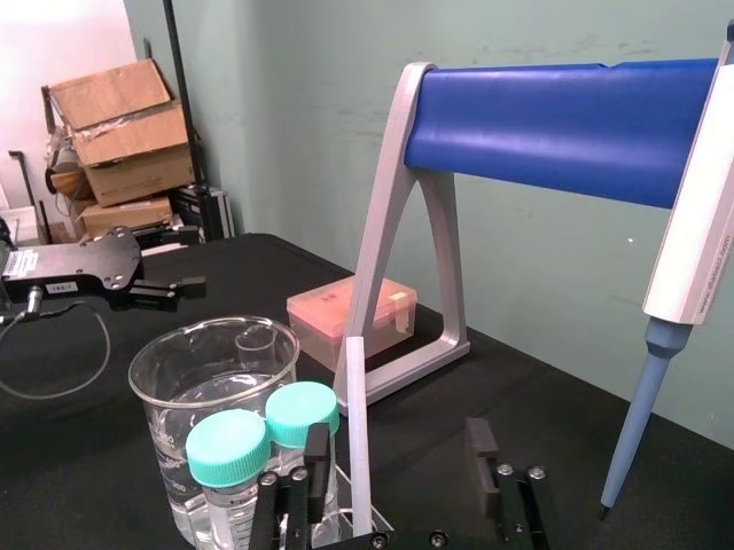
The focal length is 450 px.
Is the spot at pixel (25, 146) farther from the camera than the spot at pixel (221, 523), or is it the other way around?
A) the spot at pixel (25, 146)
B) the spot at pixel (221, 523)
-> A) the spot at pixel (25, 146)
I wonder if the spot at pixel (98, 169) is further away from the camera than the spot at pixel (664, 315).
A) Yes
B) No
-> A) Yes
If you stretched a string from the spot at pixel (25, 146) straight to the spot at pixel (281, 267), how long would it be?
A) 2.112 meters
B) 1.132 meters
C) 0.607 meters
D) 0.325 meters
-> A) 2.112 meters
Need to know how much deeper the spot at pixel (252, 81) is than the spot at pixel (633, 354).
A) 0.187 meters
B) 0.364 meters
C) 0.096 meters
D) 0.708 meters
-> D) 0.708 meters
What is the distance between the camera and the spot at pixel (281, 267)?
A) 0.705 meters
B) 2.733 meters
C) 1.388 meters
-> A) 0.705 meters
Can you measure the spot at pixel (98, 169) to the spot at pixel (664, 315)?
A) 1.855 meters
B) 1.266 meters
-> A) 1.855 meters
